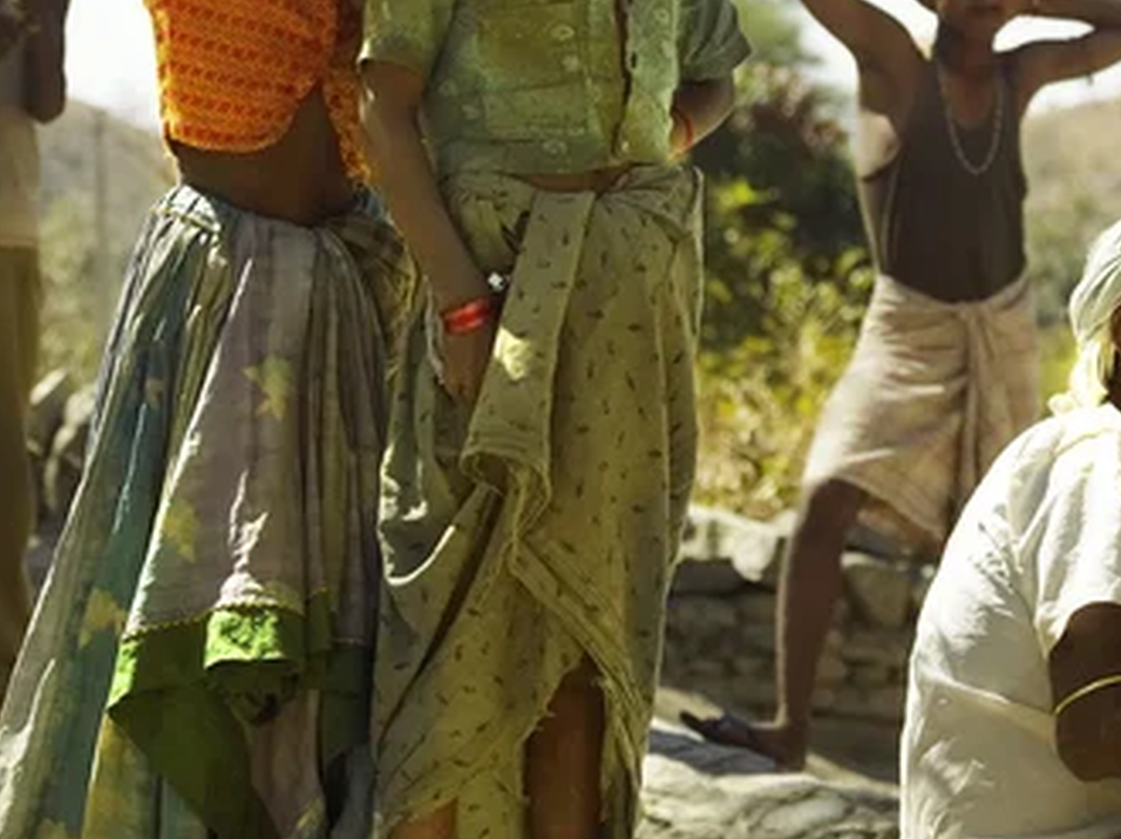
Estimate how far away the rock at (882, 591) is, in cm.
900.0
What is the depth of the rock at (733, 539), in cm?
920.3
